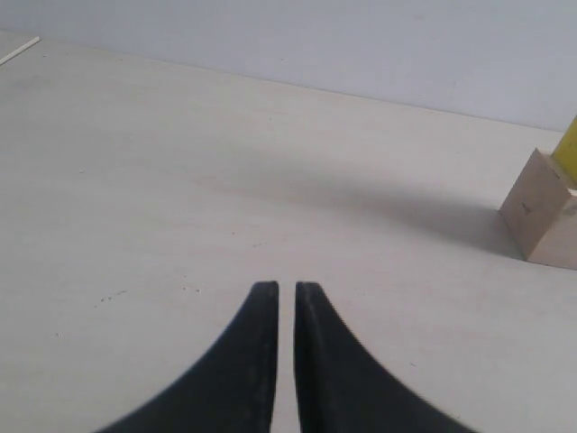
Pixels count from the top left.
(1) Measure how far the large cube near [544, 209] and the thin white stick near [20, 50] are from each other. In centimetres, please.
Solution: 65.2 centimetres
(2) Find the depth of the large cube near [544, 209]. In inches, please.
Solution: 15.9 inches
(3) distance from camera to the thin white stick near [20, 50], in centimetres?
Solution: 59.8 centimetres
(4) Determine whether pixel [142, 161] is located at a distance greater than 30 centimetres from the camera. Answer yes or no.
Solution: yes
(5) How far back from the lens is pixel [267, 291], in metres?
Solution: 0.108 metres
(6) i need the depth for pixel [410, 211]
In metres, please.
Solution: 0.452 metres
